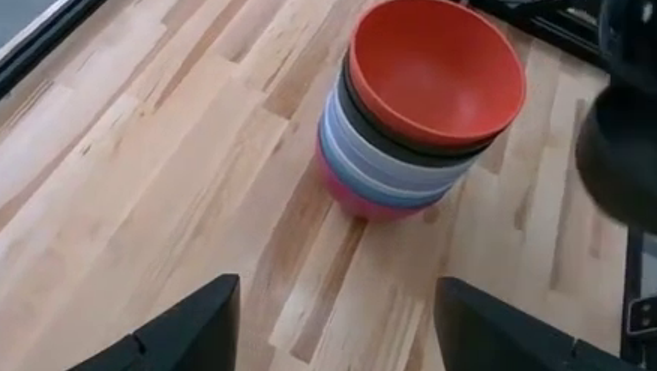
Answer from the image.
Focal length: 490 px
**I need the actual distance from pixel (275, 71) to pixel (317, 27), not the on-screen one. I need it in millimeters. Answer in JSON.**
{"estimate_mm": 111}

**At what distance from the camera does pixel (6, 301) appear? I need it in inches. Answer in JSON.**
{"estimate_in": 15.7}

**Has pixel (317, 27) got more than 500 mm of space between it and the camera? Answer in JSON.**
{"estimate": true}

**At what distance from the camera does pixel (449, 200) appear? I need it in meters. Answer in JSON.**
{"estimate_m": 0.596}

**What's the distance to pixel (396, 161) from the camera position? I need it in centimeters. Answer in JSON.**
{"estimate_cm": 40.6}

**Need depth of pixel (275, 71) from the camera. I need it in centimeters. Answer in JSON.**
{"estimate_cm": 62.3}

